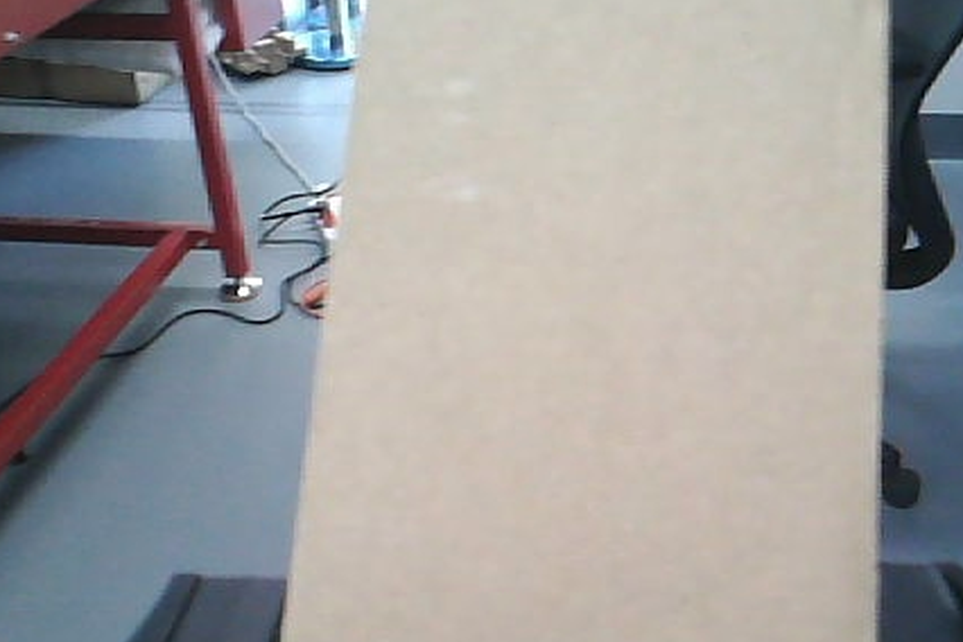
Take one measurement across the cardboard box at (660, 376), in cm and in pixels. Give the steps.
Real span ≈ 4.3 cm
Opposite edges: (318, 369), (881, 381)
Span in the image = √((881 - 318)² + (381 - 369)²) = 563 px
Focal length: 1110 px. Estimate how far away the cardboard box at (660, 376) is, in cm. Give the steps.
Depth = focal length × real span / span in the image = 1110 × 4.3 / 563 = 8.5 cm
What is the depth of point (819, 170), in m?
0.087
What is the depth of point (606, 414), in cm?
8.4
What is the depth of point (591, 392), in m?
0.084
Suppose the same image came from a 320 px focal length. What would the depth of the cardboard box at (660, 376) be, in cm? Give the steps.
Depth = focal length × real span / span in the image = 320 × 4.3 / 563 = 2.4 cm
